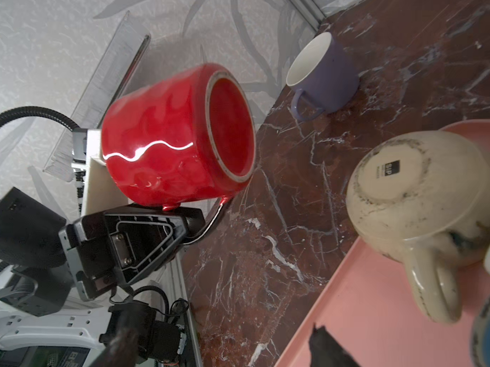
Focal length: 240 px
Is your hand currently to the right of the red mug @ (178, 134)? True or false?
True

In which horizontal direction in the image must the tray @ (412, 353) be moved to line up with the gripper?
Left

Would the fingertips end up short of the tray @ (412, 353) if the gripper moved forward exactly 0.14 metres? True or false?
False

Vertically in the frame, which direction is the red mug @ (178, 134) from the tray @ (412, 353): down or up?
Up

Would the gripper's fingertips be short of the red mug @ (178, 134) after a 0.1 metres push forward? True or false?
False

